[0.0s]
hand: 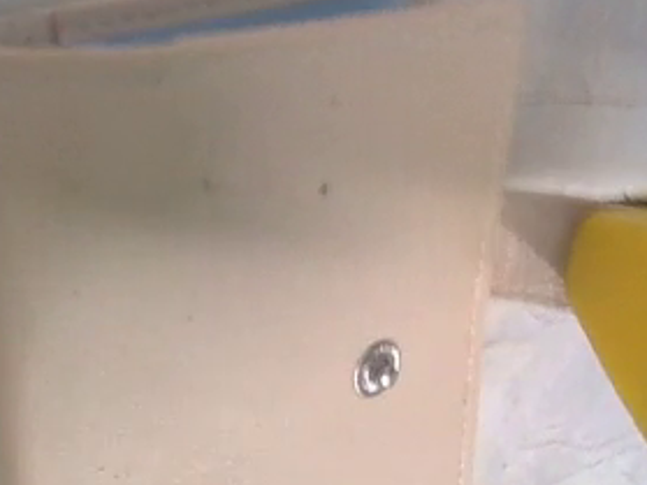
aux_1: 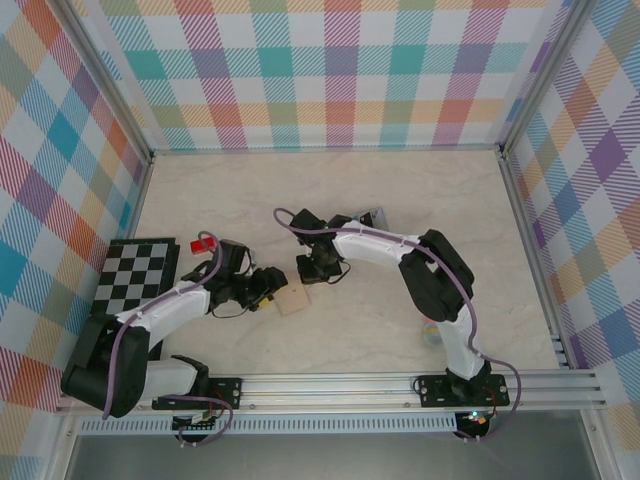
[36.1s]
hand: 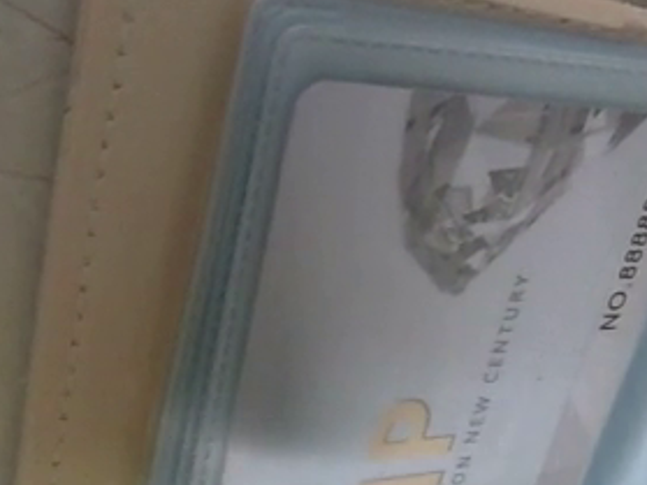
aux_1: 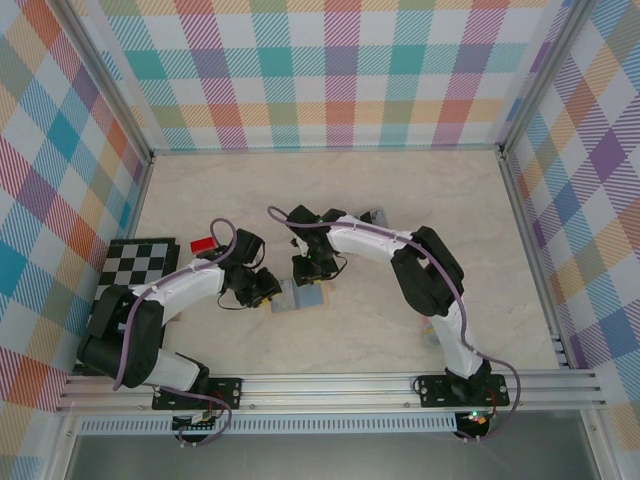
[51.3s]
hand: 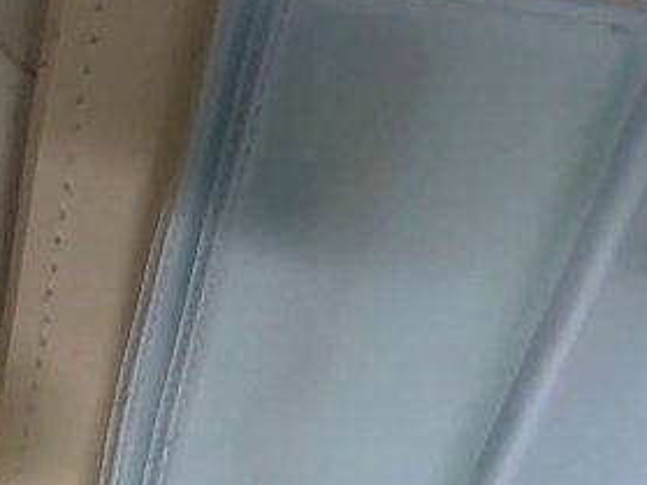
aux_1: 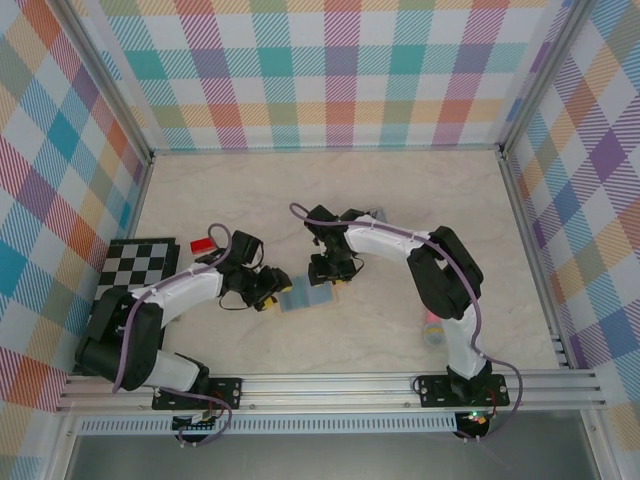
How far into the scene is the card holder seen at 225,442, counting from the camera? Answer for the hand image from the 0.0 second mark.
0.118 meters

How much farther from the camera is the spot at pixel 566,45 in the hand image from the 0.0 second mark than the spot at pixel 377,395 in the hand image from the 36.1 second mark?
0.070 meters

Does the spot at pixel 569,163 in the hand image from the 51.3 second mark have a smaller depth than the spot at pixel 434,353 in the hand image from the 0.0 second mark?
yes

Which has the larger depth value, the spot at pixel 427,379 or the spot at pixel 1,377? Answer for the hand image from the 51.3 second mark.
the spot at pixel 427,379

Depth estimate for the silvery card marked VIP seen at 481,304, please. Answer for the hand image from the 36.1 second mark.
0.104 meters

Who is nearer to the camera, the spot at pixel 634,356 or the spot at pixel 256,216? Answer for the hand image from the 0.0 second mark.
the spot at pixel 256,216

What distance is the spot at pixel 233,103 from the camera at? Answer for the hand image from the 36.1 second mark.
0.088 meters

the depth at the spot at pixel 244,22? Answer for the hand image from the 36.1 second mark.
0.086 meters

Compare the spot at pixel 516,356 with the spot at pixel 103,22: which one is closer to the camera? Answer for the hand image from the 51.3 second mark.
the spot at pixel 103,22

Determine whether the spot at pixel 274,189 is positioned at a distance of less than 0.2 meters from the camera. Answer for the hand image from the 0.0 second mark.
yes

